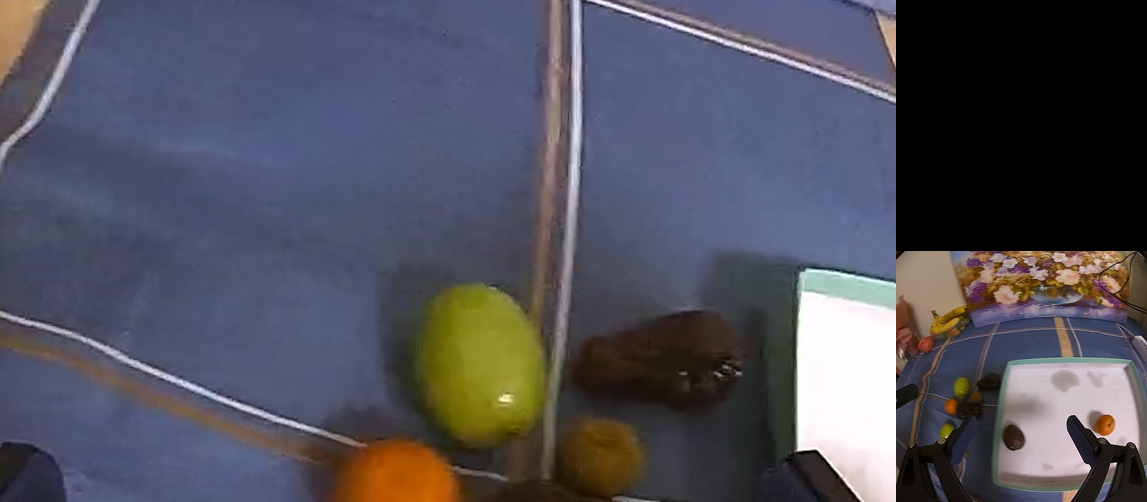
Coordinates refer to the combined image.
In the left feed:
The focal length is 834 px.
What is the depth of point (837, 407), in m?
0.275
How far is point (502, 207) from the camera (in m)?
0.297
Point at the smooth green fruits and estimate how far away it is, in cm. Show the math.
Pixel: (478, 366)
Edges: (478, 283), (478, 450)
Size in the image = 450 - 283 = 167 px
Physical size ≈ 4.9 cm
Distance = focal length × physical size / size in the image = 834 × 4.9 / 167 = 24.5 cm
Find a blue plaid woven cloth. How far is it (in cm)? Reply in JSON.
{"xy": [187, 122], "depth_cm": 29.3}
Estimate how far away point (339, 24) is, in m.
0.330
